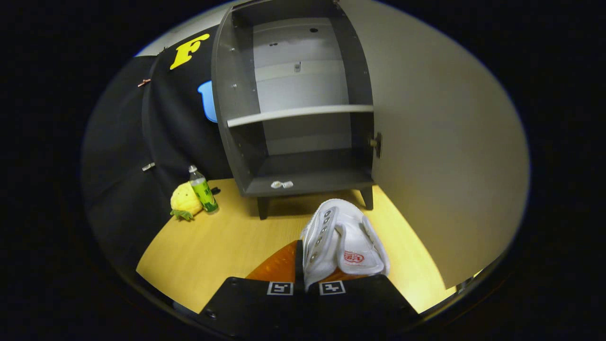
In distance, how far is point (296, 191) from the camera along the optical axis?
1.110ft

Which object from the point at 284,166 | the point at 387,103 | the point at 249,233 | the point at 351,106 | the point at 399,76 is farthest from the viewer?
the point at 284,166

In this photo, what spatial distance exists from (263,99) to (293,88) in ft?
0.400

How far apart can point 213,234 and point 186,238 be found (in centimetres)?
11.5

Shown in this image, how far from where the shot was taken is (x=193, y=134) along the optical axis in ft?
1.870

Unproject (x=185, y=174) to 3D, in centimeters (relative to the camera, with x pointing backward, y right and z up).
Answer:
(-65.2, -65.6, 1.1)

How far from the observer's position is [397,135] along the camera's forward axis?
0.214 metres

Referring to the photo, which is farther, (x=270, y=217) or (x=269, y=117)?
(x=270, y=217)

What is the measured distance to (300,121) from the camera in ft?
1.698

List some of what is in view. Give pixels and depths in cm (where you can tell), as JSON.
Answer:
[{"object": "white shoe", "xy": [343, 239]}, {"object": "shoe cabinet", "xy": [293, 109]}, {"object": "floor", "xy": [213, 246], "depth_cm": 32.9}]

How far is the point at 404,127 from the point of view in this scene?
191 millimetres

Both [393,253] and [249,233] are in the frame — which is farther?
[249,233]

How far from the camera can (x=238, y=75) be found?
31.6cm

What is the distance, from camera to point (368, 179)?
0.342m

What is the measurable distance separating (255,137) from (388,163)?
15.01 inches

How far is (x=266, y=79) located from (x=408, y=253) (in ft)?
2.431

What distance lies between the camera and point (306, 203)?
46.4 cm

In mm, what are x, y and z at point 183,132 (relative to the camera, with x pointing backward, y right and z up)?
(-550, -603, 249)
